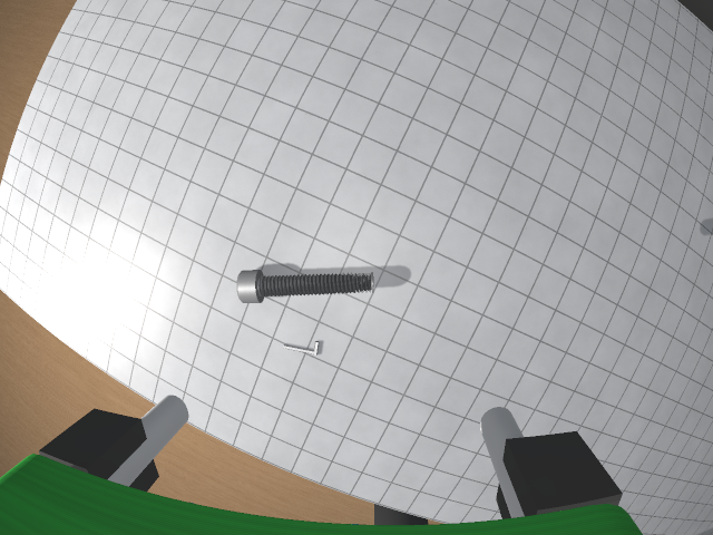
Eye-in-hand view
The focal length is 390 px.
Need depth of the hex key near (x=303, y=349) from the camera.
The hex key near (x=303, y=349) sits about 37.3 centimeters away.

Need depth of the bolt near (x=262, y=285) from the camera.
The bolt near (x=262, y=285) sits about 35.0 centimeters away.

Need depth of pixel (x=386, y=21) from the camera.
Pixel (x=386, y=21) sits about 33.9 centimeters away.

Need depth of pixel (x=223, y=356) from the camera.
Pixel (x=223, y=356) sits about 38.3 centimeters away.

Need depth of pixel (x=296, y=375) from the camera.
Pixel (x=296, y=375) sits about 38.0 centimeters away.

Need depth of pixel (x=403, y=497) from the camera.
Pixel (x=403, y=497) sits about 39.1 centimeters away.

